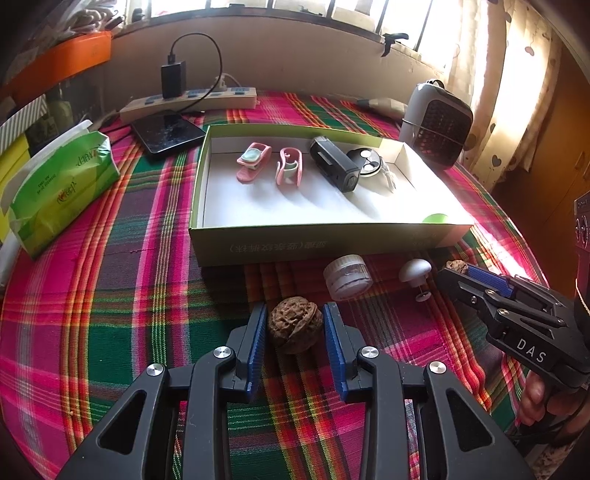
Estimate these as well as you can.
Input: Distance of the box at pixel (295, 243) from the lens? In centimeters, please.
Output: 13.7 cm
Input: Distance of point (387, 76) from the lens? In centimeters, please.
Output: 44.7 cm
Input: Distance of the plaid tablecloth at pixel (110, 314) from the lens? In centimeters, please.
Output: 10.6 cm
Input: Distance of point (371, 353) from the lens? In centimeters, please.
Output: 7.6 cm
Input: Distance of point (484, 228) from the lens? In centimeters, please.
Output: 24.1 cm
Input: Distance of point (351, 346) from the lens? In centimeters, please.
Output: 8.2 cm
